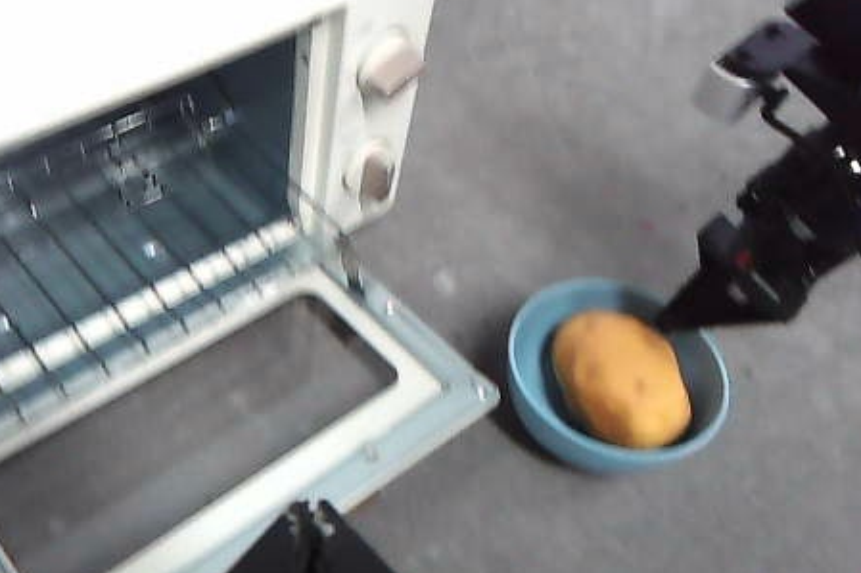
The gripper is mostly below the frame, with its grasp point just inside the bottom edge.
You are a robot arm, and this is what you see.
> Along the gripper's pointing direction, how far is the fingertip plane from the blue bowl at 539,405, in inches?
The blue bowl at 539,405: 12.9 in.
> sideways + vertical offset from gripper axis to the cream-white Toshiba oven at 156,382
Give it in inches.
It's 3.7 in to the left and 5.1 in down in the gripper's frame.
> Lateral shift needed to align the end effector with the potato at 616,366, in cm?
My estimate is 17.0 cm to the right.
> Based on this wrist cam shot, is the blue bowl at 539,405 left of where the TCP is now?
nope
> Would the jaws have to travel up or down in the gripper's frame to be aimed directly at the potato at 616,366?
In the gripper frame, the vertical direction toward the potato at 616,366 is down.
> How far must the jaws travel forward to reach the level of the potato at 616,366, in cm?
It's 34.9 cm.
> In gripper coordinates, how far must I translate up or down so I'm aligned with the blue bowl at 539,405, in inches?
The up/down move of the end effector in its own frame that lines it up with the blue bowl at 539,405 is 4.8 in down.
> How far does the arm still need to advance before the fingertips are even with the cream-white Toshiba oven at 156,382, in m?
0.385 m along the approach axis.
